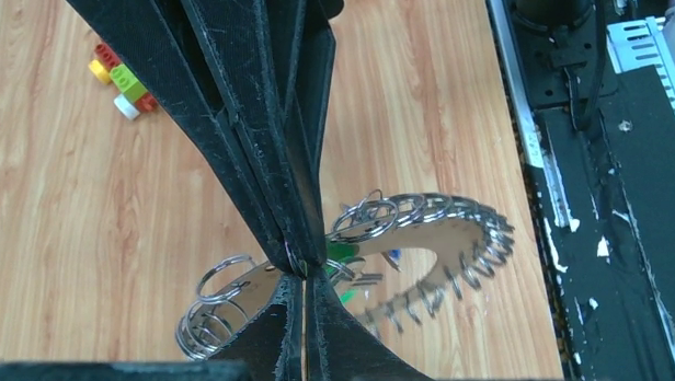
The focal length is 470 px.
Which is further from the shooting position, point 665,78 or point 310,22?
point 665,78

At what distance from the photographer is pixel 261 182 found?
0.118 m

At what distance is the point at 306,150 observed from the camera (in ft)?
0.434

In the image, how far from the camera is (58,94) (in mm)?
530

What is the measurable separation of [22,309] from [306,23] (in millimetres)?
445

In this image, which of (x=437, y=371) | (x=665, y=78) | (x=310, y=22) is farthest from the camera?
(x=665, y=78)

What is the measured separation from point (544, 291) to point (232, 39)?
1.106 feet

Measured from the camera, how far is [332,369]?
0.240 ft

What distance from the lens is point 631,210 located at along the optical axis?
0.377 metres

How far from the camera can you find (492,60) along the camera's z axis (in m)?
0.452

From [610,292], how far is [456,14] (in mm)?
288

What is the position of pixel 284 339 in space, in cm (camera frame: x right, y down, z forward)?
(-1.0, 2.8, 8.7)

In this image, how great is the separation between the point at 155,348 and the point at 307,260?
1.096 ft

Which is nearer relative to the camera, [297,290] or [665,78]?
[297,290]

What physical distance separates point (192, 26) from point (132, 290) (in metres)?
0.377

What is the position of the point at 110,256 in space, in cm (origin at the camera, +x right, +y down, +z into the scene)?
(-22.0, 6.4, 44.1)

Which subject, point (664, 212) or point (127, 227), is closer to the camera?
point (664, 212)

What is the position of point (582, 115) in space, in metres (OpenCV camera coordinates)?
(0.203, -0.062, 0.410)

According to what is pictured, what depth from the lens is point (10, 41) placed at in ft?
1.899

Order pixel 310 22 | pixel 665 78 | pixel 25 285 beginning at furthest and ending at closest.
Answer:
1. pixel 25 285
2. pixel 665 78
3. pixel 310 22

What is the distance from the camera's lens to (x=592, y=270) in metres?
0.368

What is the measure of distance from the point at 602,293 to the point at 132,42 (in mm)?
371

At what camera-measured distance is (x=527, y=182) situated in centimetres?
41.0
